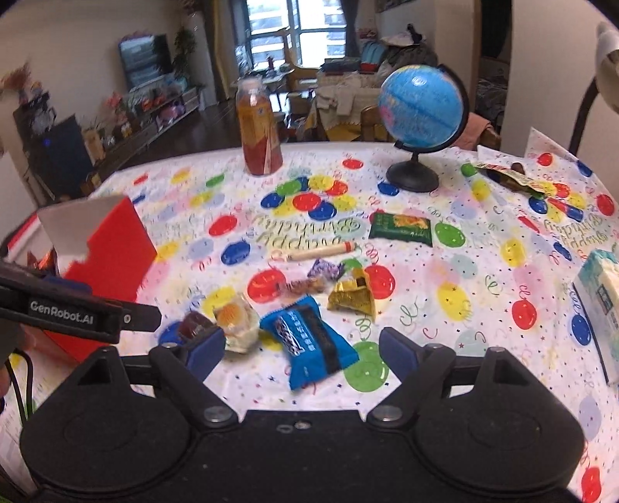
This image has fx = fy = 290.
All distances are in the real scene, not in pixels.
d(point 457,93, point 190,33)	4.686 m.
larger camera distance point 190,33 or point 457,93	Point 190,33.
camera proximity point 364,35 vs point 184,284	Point 184,284.
